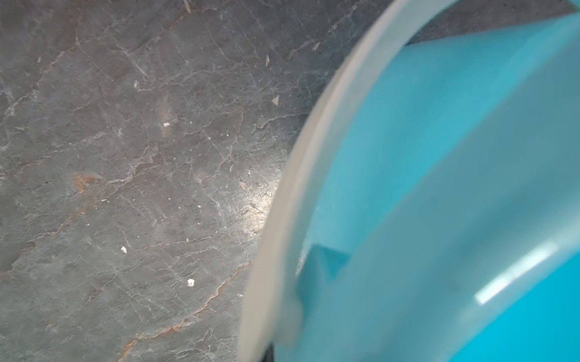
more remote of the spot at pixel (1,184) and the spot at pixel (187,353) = spot at pixel (187,353)
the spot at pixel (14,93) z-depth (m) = 0.184
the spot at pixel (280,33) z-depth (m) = 0.184
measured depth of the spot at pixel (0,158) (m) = 0.198
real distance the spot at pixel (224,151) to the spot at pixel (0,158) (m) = 0.147
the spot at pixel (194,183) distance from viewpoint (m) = 0.216
